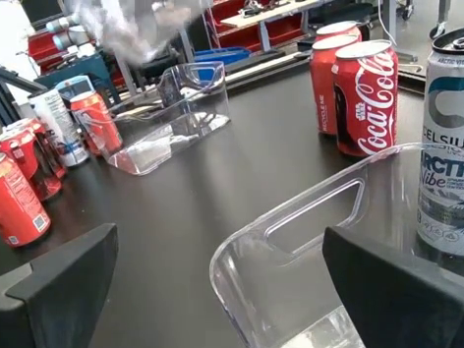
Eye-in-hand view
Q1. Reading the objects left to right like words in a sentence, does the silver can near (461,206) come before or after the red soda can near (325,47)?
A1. after

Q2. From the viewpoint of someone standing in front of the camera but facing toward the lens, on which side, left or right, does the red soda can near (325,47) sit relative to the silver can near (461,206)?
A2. right

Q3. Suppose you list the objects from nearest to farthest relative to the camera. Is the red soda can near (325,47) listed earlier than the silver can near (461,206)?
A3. no

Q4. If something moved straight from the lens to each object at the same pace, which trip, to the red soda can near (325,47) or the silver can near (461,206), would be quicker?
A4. the silver can

